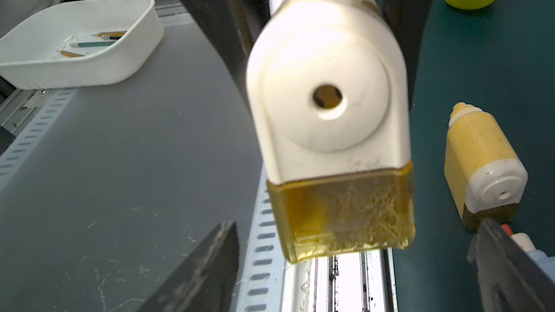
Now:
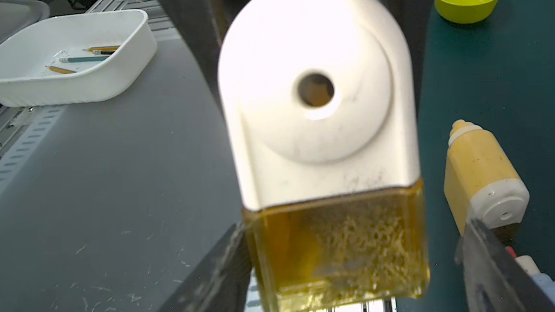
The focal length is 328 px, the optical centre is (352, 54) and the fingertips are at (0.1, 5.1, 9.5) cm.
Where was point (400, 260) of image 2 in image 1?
[392, 220]
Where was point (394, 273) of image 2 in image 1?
[387, 230]
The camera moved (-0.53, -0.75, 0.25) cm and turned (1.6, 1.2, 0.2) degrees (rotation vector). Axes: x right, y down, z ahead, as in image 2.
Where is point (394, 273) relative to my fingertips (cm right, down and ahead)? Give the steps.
In image 1: (387, 230)
Lens distortion: small
Corrected for the turn = (387, 230) rotated by (-1.6, -1.2, -0.2) degrees = (381, 241)
Parallax in y = 241 − 273 = -32 px
Pixels from centre = 241 − 54 = 187 px
Depth = (focal length × move down − pixels from centre × move ahead) / parallax = (328 × (-0.75) − 187 × 0.25) / (-32) = (-246 − 46.75) / (-32) = -292.75 / (-32) = 9.1 cm
Right of the camera ≈ 1.2 cm
Down from the camera ≈ 5.7 cm
From the fingertips = (right, down, depth) − fingertips = (1.2, 5.7, 9.1) − (0.1, 5.1, 9.5) = (1.1, 0.6, -0.4) cm
Would the fingertips close on that exact spot? yes
